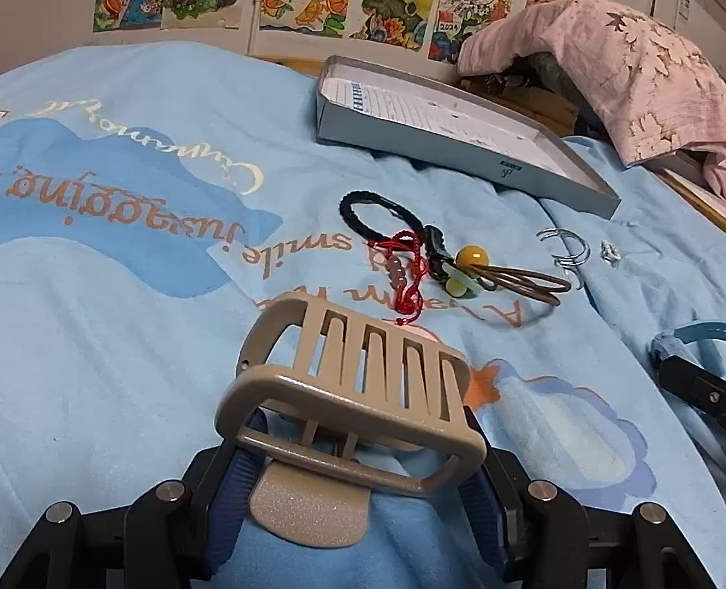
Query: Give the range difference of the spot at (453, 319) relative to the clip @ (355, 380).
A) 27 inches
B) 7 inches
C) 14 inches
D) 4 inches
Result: D
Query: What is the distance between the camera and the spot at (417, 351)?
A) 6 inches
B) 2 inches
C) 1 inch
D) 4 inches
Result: D
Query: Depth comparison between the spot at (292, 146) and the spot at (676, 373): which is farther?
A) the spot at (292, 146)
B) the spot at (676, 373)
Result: A
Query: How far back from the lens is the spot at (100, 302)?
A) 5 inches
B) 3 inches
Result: A
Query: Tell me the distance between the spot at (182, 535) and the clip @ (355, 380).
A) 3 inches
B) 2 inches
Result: B
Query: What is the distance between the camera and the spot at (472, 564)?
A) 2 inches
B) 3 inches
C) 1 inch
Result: B
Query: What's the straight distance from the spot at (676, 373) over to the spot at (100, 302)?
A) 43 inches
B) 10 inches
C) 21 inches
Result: B
